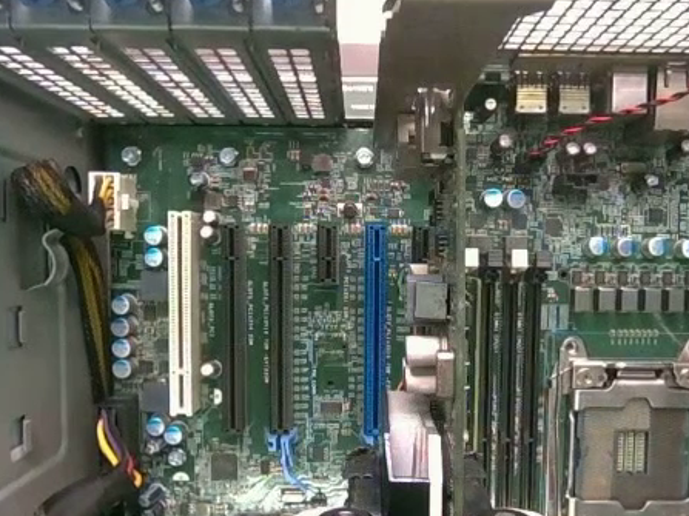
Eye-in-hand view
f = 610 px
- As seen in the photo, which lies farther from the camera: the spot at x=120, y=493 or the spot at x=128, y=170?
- The spot at x=128, y=170
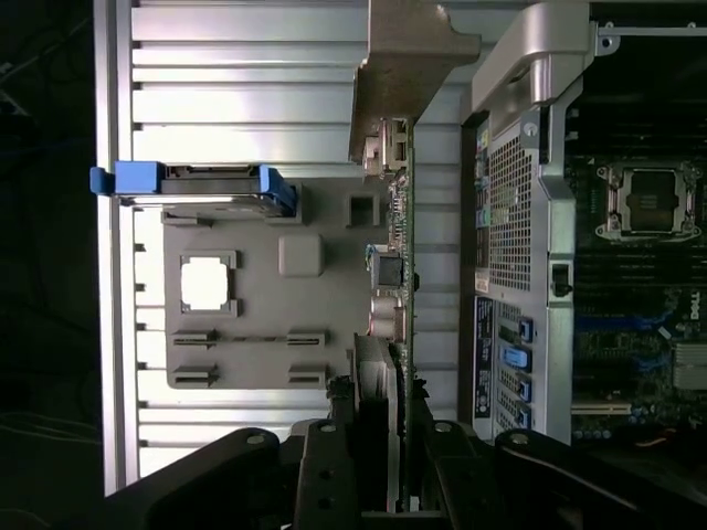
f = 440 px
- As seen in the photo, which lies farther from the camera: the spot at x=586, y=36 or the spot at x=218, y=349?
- The spot at x=218, y=349
